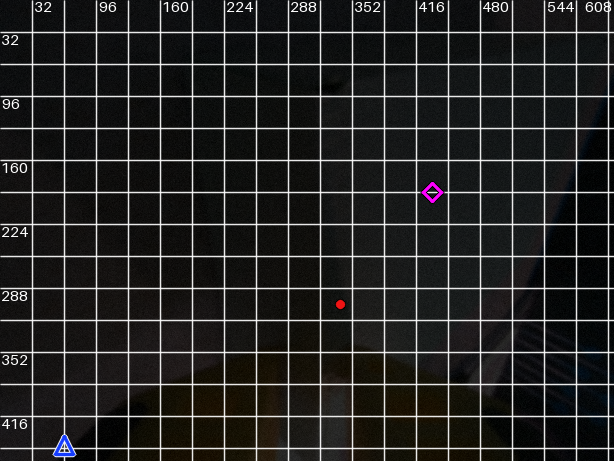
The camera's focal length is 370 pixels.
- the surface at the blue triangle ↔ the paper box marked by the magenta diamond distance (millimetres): 110
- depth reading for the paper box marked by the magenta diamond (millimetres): 86
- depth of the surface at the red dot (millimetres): 76
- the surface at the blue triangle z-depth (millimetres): 93
